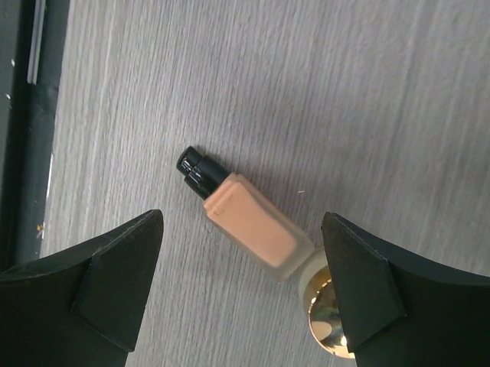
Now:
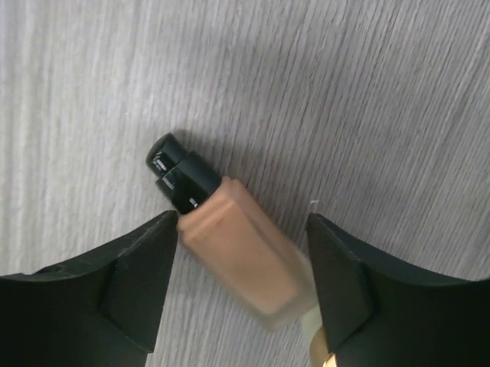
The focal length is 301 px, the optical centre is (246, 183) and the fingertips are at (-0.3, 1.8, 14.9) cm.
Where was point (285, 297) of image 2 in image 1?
[287, 251]
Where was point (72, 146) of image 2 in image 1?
[127, 157]
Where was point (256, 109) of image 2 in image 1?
[255, 126]
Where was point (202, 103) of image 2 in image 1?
[217, 124]
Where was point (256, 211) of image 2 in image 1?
[256, 191]
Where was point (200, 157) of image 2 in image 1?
[214, 160]
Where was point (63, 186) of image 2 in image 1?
[120, 187]
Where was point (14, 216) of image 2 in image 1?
[83, 210]
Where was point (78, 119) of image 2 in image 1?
[133, 139]
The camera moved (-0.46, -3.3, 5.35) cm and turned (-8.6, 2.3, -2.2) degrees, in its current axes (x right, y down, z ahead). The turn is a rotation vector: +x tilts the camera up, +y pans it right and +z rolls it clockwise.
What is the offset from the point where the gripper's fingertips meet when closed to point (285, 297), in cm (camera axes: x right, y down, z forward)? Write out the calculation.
In image 1: (287, 251)
Lens distortion: small
With the camera's turn undone = (287, 251) rotated by (8.6, -2.3, 2.2) degrees = (272, 206)
Disparity in y = 206 − 297 = -91 px
Pixels from centre = 206 − 183 = 23 px
Depth = (focal length × move down − pixels from centre × move ahead) / disparity = (301 × (-3.3) − 23 × 5.35) / (-91) = (-993.3 − 123.05) / (-91) = -1116.35 / (-91) = 12.3 cm
Right of the camera = (x − centre x) × depth / focal length = (285 − 246) × 12.3 / 301 = 1.6 cm
Down from the camera = (y − centre y) × depth / focal length = (297 − 183) × 12.3 / 301 = 4.7 cm
Offset = (right, down, depth) − fingertips = (1.6, 4.7, 12.3) − (-0.3, 1.8, 14.9) = (1.9, 2.9, -2.6) cm
Would closing now pinch that exact spot? maybe
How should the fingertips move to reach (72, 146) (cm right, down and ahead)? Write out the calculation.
In image 1: (127, 157)
Lens distortion: small
With the camera's turn undone = (127, 157) rotated by (8.6, -2.3, 2.2) degrees = (111, 105)
Disparity in y = 105 − 146 = -41 px
Pixels from centre = 105 − 183 = -78 px
Depth = (focal length × move down − pixels from centre × move ahead) / disparity = (301 × (-3.3) − (-78) × 5.35) / (-41) = (-993.3 − (-417.3)) / (-41) = -576 / (-41) = 14.0 cm
Right of the camera = (x − centre x) × depth / focal length = (72 − 246) × 14.0 / 301 = -8.1 cm
Down from the camera = (y − centre y) × depth / focal length = (146 − 183) × 14.0 / 301 = -1.7 cm
Offset = (right, down, depth) − fingertips = (-8.1, -1.7, 14.0) − (-0.3, 1.8, 14.9) = (-7.8, -3.5, -0.9) cm
Would closing now pinch that exact spot? no
